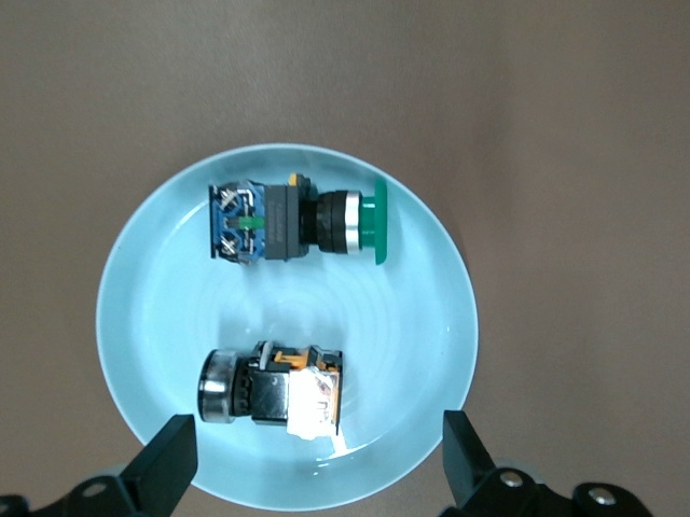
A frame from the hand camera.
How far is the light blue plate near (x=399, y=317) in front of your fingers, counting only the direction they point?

About 0.053 m.

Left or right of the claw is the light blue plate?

Right.

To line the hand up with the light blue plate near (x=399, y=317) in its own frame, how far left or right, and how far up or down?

0.036 m right and 0.030 m up.

